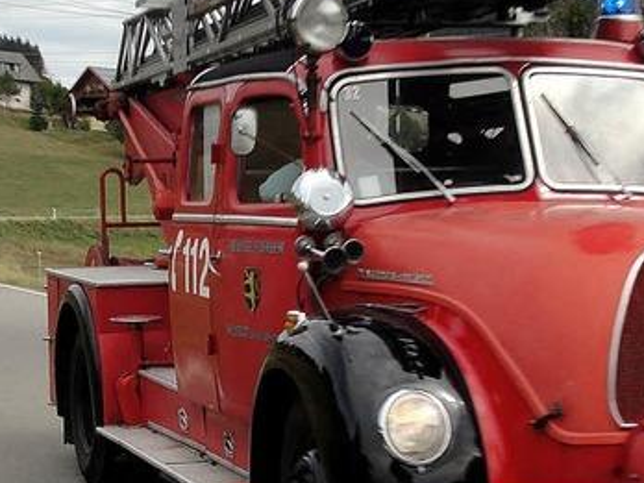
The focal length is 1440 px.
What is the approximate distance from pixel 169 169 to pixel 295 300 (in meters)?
3.31

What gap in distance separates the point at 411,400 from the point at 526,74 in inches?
68.9

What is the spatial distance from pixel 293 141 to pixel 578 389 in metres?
1.89

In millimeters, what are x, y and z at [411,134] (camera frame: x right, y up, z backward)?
(373, 446, -5955)

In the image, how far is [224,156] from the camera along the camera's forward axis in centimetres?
677

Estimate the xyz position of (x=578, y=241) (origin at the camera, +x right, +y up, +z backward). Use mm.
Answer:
(906, 0, -5059)

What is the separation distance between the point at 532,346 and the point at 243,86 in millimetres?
2328

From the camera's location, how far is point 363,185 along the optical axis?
585cm

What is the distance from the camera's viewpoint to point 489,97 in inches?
233

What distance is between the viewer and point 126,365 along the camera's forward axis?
7.99 meters

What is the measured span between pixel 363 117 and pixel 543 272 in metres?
1.27

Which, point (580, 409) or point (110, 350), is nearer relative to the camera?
point (580, 409)

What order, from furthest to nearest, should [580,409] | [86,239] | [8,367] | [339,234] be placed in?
[86,239] → [8,367] → [339,234] → [580,409]

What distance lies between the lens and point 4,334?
56.8 feet

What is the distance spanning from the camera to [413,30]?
7.04 meters

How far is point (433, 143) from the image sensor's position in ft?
19.4

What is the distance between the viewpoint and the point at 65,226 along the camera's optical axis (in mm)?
62428

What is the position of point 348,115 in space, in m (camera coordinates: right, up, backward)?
(0.11, 0.52, -5.92)

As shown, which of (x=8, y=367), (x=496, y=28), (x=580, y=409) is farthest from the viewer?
(x=8, y=367)

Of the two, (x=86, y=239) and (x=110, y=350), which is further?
(x=86, y=239)

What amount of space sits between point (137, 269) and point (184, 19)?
6.79 feet

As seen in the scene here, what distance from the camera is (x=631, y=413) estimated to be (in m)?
4.81

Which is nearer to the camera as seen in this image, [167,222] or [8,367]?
[167,222]
